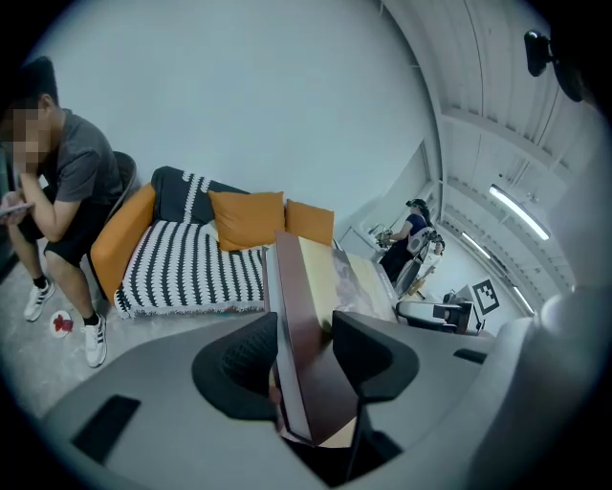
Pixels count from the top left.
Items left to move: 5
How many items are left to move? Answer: 5 items
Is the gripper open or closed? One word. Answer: closed
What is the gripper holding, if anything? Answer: a thick book or book-like box
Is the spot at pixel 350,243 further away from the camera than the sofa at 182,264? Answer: yes
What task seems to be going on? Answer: moving a book or box
